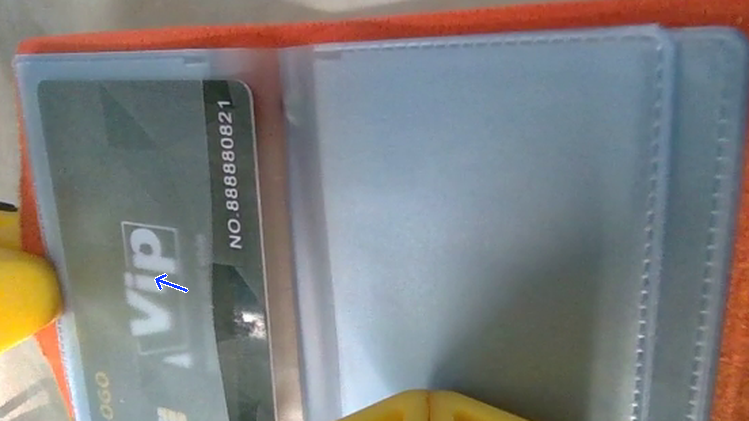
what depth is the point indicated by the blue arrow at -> 0.102 m
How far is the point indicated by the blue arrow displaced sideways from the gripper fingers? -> Left: 0.053 m
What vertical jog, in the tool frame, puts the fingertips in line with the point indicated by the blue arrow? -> Up: 0.017 m
